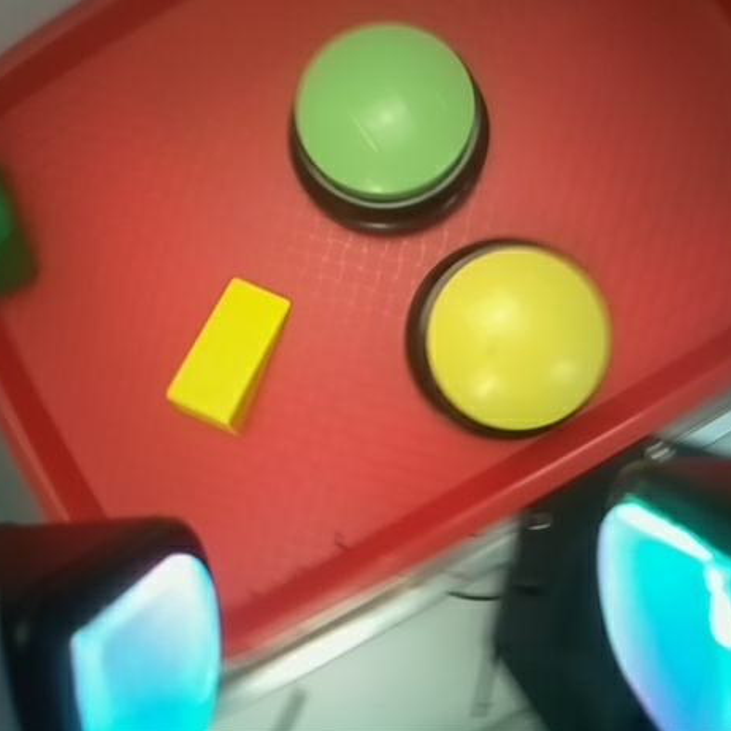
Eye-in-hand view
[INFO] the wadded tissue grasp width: wadded tissue not visible
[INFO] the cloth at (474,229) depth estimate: not visible
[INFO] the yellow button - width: 3.1 inches
